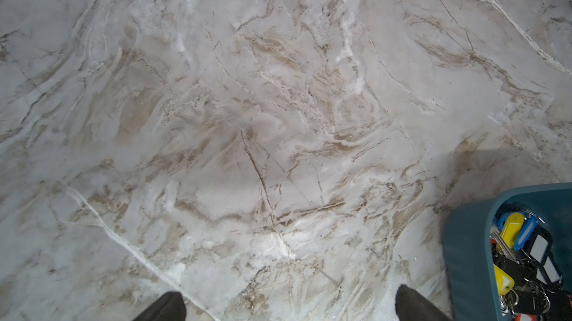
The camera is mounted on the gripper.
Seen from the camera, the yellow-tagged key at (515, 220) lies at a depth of 25.1 centimeters.
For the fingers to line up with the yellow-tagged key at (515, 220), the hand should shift 25.4 centimeters right.
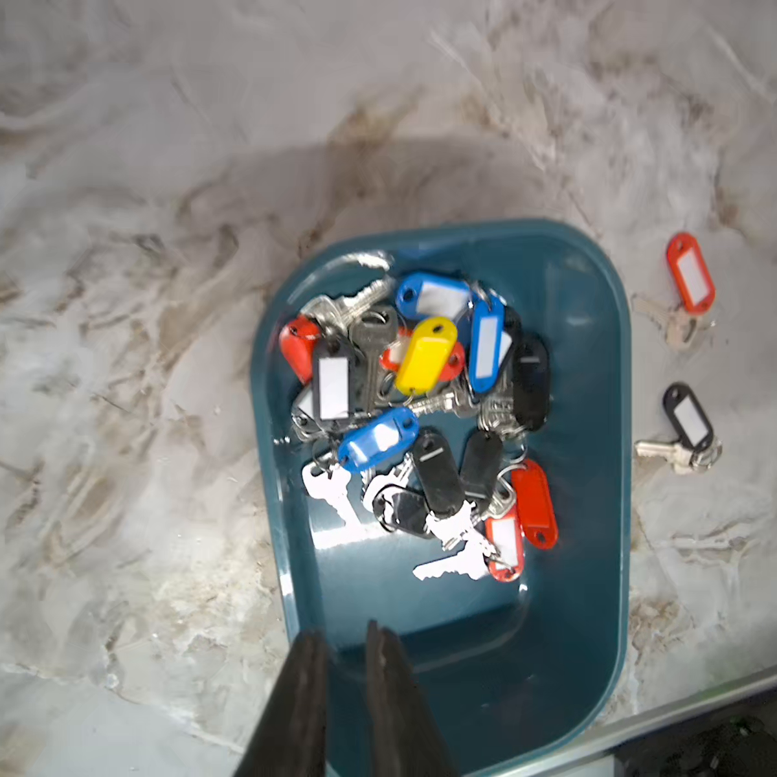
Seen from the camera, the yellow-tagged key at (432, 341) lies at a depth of 21.8 centimeters.
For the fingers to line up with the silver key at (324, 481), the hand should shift 1.4 centimeters left.
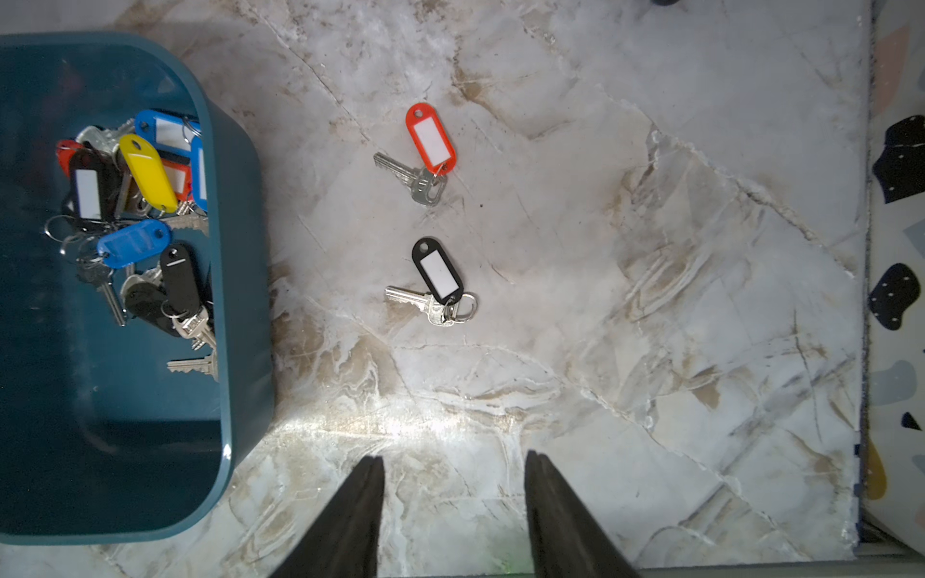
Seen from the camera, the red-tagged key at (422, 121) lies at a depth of 22.4 centimeters.
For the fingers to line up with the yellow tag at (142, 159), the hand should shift 19.9 centimeters left.
